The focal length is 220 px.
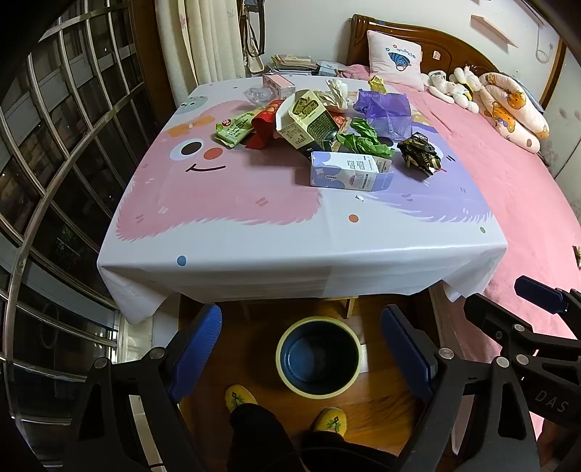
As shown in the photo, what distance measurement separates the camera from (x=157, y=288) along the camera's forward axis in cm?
28.6

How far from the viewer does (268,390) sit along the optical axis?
69.3cm

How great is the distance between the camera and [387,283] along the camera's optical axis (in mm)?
309

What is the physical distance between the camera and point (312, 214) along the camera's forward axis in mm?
273

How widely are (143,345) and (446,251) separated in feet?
2.49

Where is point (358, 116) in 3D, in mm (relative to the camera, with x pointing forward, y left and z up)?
(422, -129, 289)

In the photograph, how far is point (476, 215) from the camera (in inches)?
11.44

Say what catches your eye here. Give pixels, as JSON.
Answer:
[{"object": "pink cushion", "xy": [394, 58]}]

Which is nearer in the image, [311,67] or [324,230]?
[324,230]

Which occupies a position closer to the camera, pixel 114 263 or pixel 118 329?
pixel 114 263

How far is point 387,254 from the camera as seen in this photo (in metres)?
0.25

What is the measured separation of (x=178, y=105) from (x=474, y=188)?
948mm

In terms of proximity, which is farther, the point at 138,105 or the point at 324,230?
the point at 138,105

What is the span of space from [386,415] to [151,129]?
1.48 metres

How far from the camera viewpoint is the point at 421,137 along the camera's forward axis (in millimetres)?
293

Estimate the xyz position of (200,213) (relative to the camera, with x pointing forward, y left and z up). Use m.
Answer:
(0.269, 0.131, 0.044)

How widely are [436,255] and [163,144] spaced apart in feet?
1.72

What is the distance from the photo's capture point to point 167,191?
0.949 feet
